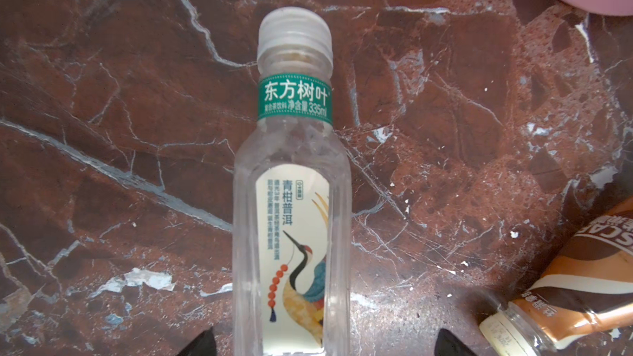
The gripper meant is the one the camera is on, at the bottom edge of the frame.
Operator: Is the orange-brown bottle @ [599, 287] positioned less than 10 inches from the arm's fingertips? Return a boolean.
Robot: true
